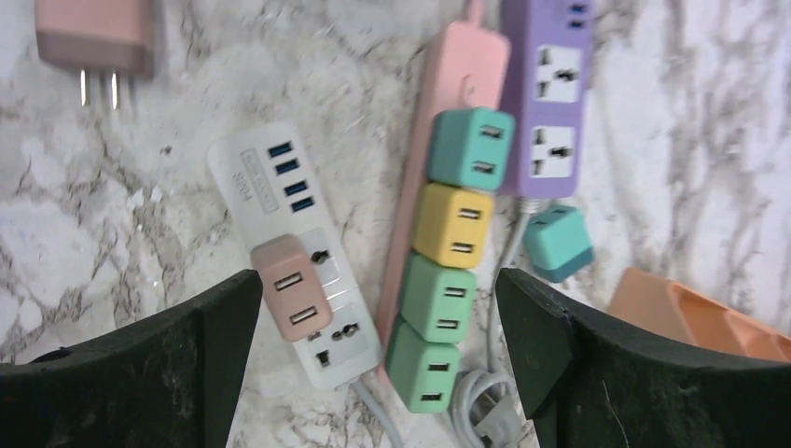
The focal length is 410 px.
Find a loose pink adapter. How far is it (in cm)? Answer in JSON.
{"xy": [93, 37], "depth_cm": 18.0}
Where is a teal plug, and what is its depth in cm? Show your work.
Location: (558, 243)
Opposite edges: (545, 210), (567, 276)
Size in the image = √((567 - 545)² + (276 - 210)²) = 70 px
Real size ≈ 5.1 cm
Depth = focal length · real size / size in the image = 410 · 5.1 / 70 = 29.9 cm
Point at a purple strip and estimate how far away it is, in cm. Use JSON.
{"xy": [555, 93], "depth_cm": 26.2}
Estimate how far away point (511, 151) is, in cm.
27.0
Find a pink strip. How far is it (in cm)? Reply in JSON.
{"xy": [457, 84], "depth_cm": 24.0}
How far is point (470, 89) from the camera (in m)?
0.243
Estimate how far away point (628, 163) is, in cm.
33.2
